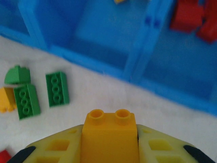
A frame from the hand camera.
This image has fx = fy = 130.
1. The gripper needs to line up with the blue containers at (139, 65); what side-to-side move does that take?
right: 3.7cm
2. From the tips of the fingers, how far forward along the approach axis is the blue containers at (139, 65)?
roughly 8.5cm
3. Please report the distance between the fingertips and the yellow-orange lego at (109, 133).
roughly 1.9cm
